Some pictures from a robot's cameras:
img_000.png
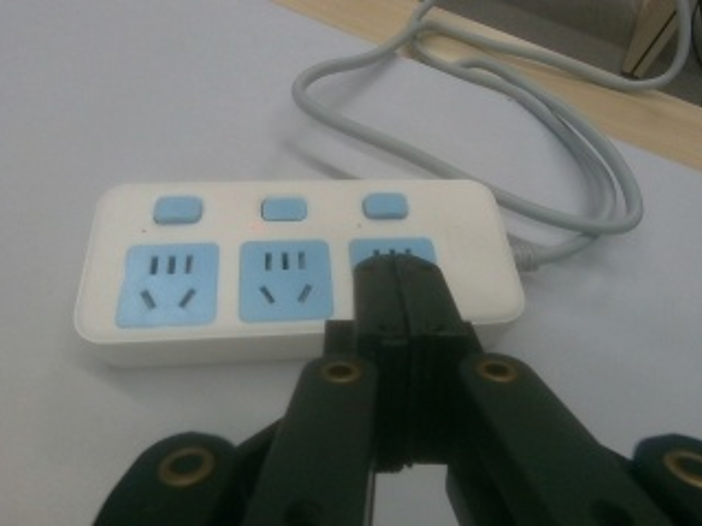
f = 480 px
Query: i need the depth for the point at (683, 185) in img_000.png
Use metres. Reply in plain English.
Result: The z-distance from the camera to the point at (683, 185) in img_000.png is 0.268 m.
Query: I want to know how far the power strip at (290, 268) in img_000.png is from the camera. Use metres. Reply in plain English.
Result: The power strip at (290, 268) in img_000.png is at a depth of 0.181 m.
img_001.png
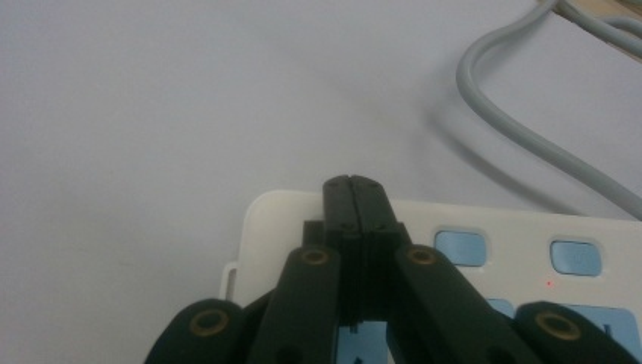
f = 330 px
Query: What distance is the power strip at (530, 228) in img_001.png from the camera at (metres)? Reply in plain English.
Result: The camera depth at the power strip at (530, 228) in img_001.png is 0.117 m.
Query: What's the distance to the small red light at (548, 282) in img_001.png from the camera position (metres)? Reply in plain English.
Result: The camera is separated from the small red light at (548, 282) in img_001.png by 0.111 m.
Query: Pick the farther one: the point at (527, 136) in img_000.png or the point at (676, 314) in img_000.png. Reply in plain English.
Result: Between the point at (527, 136) in img_000.png and the point at (676, 314) in img_000.png, the more distant from the lens is the point at (527, 136) in img_000.png.
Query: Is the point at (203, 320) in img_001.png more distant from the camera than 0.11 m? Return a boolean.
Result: false
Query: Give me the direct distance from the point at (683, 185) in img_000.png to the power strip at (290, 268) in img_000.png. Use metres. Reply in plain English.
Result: Going straight from the point at (683, 185) in img_000.png to the power strip at (290, 268) in img_000.png covers 0.233 m.
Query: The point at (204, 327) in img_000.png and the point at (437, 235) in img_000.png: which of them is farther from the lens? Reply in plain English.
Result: Of the point at (204, 327) in img_000.png and the point at (437, 235) in img_000.png, the one with the larger depth is the point at (437, 235) in img_000.png.
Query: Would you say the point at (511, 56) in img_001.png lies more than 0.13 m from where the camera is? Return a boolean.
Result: true
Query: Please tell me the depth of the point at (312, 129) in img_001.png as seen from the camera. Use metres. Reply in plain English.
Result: The distance between the camera and the point at (312, 129) in img_001.png comes out to 0.153 m.
